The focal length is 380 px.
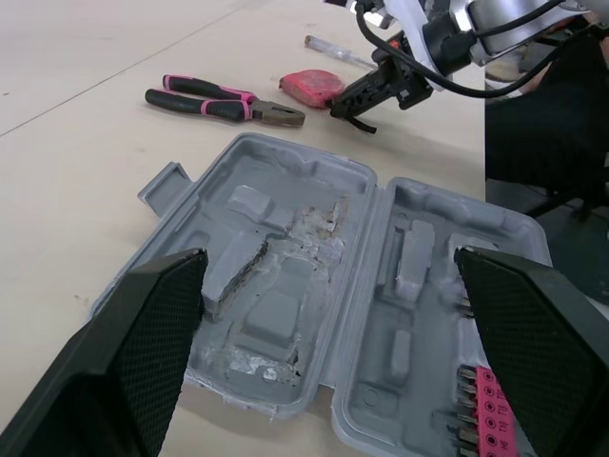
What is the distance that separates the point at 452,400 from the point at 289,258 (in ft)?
0.40

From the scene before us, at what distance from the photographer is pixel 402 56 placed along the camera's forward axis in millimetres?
306

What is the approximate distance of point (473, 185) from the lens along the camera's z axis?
1.108ft

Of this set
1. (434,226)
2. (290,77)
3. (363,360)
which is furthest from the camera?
(290,77)

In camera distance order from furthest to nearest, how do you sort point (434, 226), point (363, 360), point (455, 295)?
point (434, 226) → point (455, 295) → point (363, 360)

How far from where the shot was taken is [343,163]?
0.30 metres

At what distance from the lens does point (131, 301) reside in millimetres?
67

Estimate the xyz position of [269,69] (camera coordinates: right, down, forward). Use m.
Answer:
(-0.036, -0.194, 0.457)

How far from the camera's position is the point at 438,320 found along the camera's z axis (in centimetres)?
22.0

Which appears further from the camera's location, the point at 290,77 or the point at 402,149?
the point at 290,77

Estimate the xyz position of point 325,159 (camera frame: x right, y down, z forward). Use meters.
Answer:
(0.021, -0.056, 0.306)

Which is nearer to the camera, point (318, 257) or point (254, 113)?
point (318, 257)

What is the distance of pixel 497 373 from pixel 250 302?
0.15 meters

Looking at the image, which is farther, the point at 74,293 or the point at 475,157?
the point at 475,157

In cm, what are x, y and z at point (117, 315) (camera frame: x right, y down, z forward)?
(-3.1, 1.5, 6.4)

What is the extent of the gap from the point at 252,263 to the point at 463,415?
14.0cm

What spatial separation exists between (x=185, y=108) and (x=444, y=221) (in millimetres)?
260

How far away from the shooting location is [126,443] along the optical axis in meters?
0.06

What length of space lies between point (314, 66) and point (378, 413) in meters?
0.43

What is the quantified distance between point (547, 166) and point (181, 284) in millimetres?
994

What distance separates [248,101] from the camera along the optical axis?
0.38 m

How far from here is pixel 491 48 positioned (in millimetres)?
290

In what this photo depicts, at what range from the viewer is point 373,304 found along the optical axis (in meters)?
0.22
